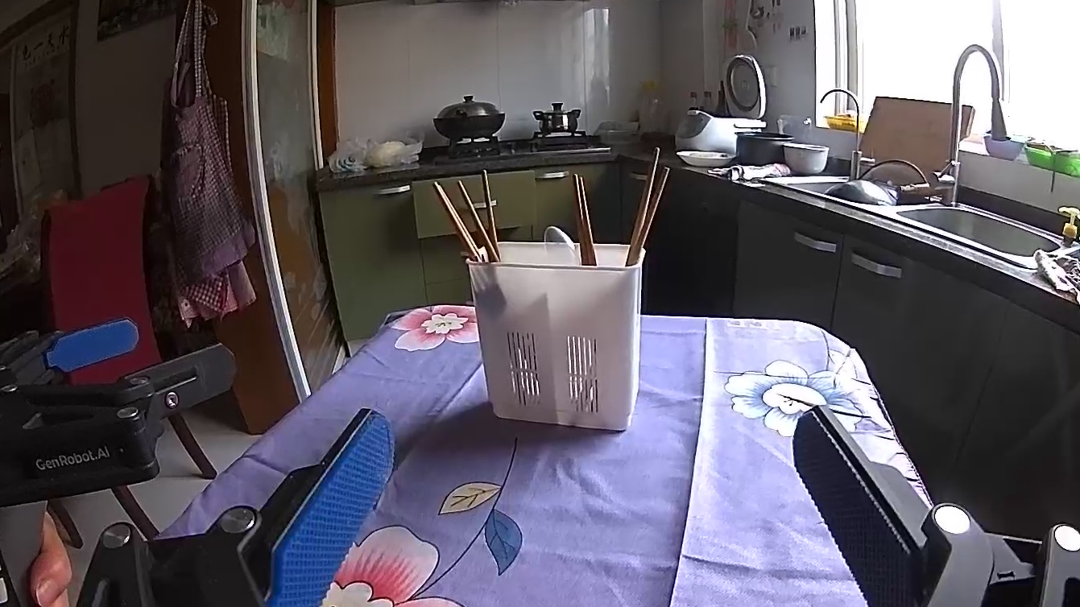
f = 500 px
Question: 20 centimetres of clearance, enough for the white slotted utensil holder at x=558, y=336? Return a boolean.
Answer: True

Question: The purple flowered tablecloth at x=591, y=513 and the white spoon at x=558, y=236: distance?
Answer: roughly 24.3 centimetres

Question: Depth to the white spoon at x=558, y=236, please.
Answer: Close to 45.3 centimetres.

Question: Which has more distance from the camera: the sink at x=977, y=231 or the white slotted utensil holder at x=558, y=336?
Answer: Probably the sink.

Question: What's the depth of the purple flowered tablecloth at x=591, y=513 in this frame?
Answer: The purple flowered tablecloth at x=591, y=513 sits about 34.6 centimetres away.

